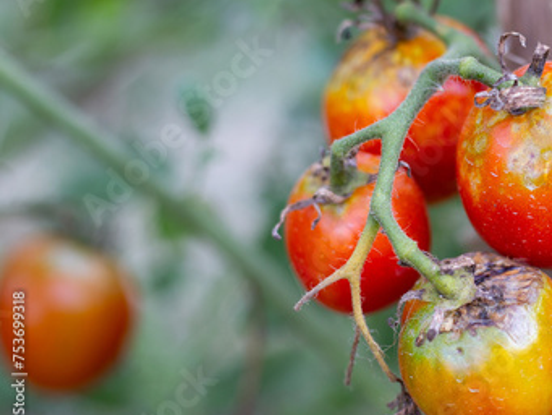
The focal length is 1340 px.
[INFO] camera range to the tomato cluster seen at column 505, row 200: 35 centimetres
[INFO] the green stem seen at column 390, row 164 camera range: 34 centimetres
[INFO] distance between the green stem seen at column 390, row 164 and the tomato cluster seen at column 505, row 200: 3 centimetres
